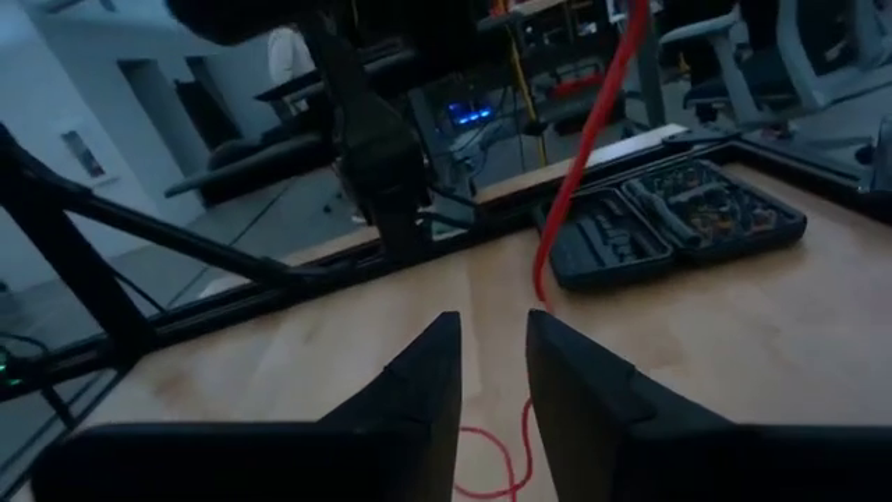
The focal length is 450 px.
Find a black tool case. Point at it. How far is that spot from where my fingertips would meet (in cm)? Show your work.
Where the fingertips would meet: pixel (492, 330), depth ~ 10.9 cm
Black tool case: pixel (611, 251), depth ~ 37.9 cm
Forward = object depth - fingertip depth = 37.9 - 10.9 = 27.0 cm
Right of the fingertips ~ 12.5 cm
Down from the fingertips ~ -2.0 cm
Straight-line distance = sqrt(forward**2 + right**2 + down**2) = sqrt(27.0**2 + 12.5**2 + (-2.0)**2) = 29.8 cm
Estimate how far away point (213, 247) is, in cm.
51.3
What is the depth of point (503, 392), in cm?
29.6
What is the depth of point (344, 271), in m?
0.519
